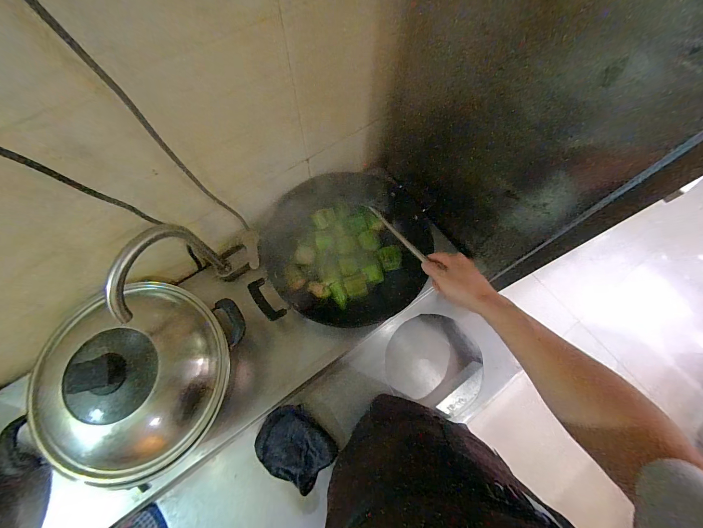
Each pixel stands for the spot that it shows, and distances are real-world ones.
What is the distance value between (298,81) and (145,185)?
306 mm

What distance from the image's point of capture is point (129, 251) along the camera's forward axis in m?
0.460

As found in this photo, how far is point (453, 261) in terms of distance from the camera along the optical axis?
1.603ft

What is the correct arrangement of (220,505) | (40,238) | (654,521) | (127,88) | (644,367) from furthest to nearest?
(644,367) → (220,505) → (40,238) → (127,88) → (654,521)

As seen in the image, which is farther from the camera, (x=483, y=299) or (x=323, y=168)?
(x=323, y=168)

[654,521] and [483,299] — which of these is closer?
[654,521]

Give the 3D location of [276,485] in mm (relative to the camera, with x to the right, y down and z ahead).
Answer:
(-178, 524, 700)

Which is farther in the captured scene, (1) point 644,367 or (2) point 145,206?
(1) point 644,367

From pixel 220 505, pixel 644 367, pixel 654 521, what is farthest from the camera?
pixel 644 367

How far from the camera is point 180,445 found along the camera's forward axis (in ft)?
1.725

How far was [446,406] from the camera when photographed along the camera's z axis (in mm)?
848

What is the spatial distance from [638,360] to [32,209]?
6.691 ft

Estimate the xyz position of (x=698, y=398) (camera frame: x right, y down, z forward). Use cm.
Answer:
(137.4, 53.3, 117.3)

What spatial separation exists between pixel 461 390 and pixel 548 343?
563 millimetres

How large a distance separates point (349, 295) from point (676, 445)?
538 mm

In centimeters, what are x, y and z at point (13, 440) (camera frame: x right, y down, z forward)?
(-57.1, 29.8, 50.0)

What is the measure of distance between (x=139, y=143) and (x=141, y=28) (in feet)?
0.527

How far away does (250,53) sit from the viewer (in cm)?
41.4

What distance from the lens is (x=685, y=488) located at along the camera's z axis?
8.72 inches

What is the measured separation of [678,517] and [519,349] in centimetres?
19.4

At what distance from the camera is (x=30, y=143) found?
1.114ft

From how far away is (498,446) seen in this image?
1199 millimetres

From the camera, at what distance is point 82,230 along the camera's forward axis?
1.627ft
